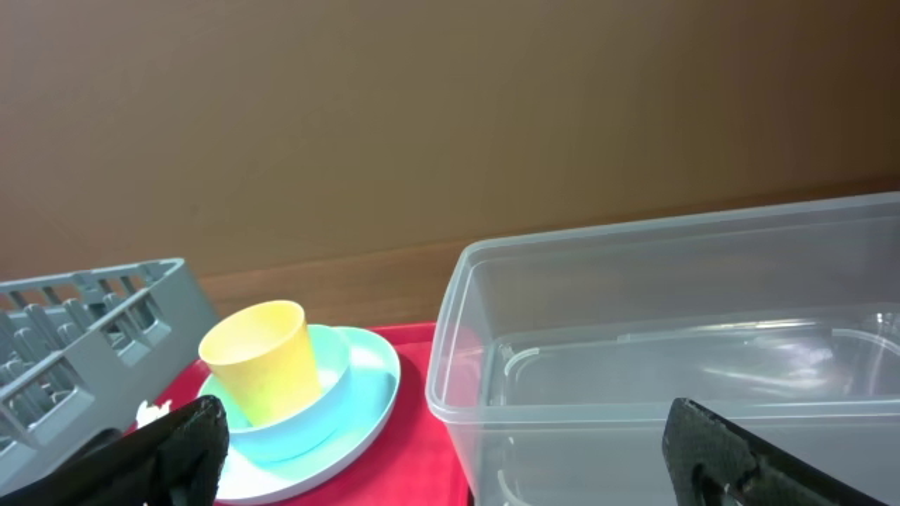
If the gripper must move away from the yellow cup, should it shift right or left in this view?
right
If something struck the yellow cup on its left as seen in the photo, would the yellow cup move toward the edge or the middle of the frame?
the middle
